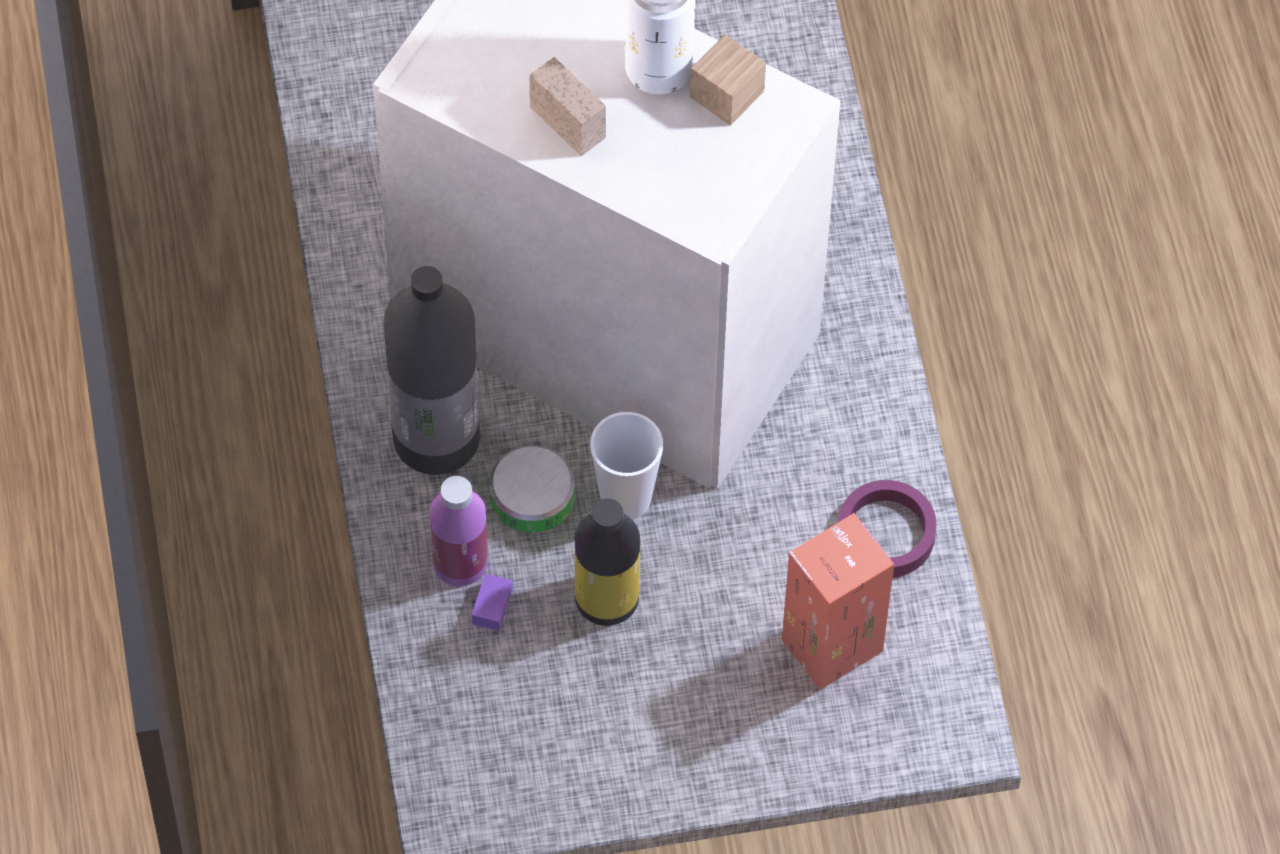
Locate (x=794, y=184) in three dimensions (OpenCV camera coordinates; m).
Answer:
(0.145, -0.227, 4.277)

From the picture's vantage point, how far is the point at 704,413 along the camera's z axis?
14.617 feet

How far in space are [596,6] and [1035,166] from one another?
159.7 centimetres

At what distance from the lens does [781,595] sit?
4.525 metres

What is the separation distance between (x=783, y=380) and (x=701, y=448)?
148 millimetres

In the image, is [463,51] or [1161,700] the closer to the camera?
[463,51]

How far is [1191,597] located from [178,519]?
123.6 centimetres

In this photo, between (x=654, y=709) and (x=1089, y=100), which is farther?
(x=1089, y=100)

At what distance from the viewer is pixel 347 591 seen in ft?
18.148

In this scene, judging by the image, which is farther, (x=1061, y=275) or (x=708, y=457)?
(x=1061, y=275)

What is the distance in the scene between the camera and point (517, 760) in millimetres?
4436

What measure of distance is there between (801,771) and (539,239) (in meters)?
0.577

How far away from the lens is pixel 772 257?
14.217 feet

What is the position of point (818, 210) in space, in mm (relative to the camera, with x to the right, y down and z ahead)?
(172, -209, 4412)

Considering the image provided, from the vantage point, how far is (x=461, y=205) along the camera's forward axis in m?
4.380

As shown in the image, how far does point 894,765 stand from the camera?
443.7 cm

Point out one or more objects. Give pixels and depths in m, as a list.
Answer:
- bottle (458,533): 4.431 m

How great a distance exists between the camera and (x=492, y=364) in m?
4.622
